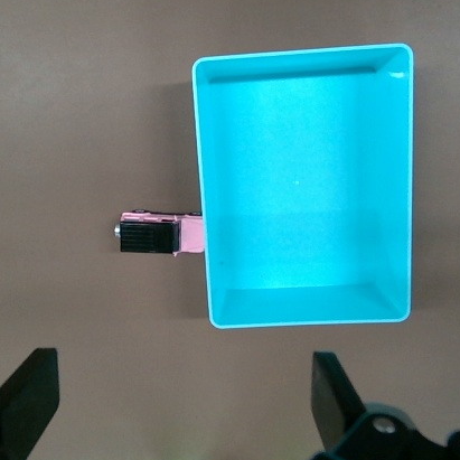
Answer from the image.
Prompt: Along the gripper's forward direction, how far do the fingertips have left to the jeep at (158,235)? Answer in a sentence.
Response: The forward distance from the fingertips along the tool axis to the jeep at (158,235) is 41.6 cm.

Prompt: How far do I need to slide sideways to line up with the jeep at (158,235)? Answer in a sentence.
Response: The left/right gap between the gripper fingers and the jeep at (158,235) measures 6.4 cm to the left.

